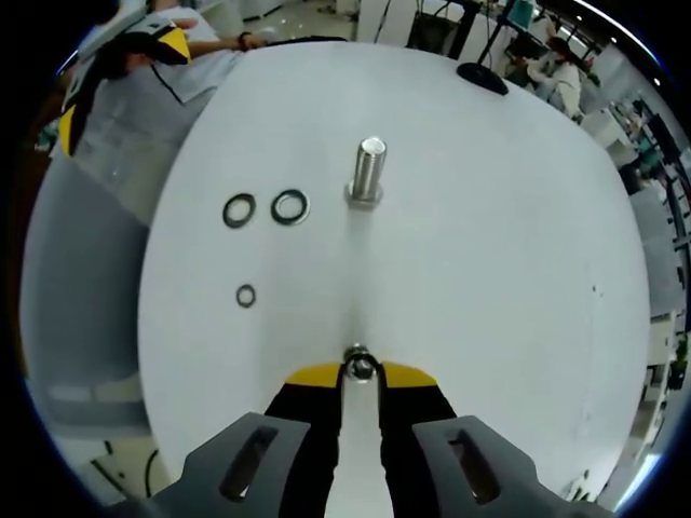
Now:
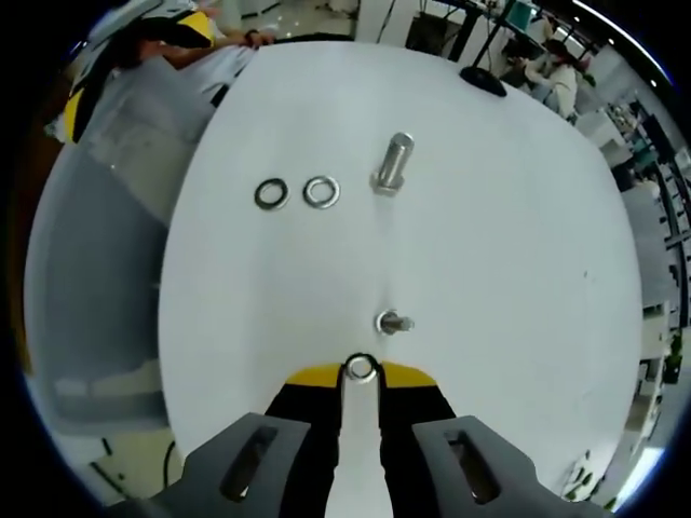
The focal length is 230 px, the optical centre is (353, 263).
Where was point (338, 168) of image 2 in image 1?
[310, 181]
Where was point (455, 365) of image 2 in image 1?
hidden
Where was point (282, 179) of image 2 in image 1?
[251, 194]
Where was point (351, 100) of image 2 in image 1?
[332, 104]
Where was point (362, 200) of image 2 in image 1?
[334, 215]
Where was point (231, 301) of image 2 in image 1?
[201, 321]
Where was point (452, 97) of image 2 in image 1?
[446, 97]
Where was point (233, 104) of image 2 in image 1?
[213, 115]
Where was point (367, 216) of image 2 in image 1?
[339, 233]
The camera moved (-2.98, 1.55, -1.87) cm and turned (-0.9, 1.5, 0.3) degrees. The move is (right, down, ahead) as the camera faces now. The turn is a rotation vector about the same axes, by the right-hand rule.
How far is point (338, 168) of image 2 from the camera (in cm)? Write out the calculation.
Same point in image 1: (310, 181)
Lens distortion: small
Corrected for the turn = (310, 181) rotated by (0.9, -1.5, -0.3) degrees = (303, 177)
Parallax in x = 303 − 338 = -35 px
Pixels from centre = 303 − 353 = -50 px
Depth = (focal length × move right − pixels from centre × move ahead) ÷ parallax = (230 × (-2.98) − (-50) × (-1.87)) ÷ (-35) = (-685.4 − 93.5) ÷ (-35) = -778.9 ÷ (-35) = 22.3 cm
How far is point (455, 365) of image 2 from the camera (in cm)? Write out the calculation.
Same point in image 1: hidden, so can't triangulate
Depth ≈ 18.4 cm
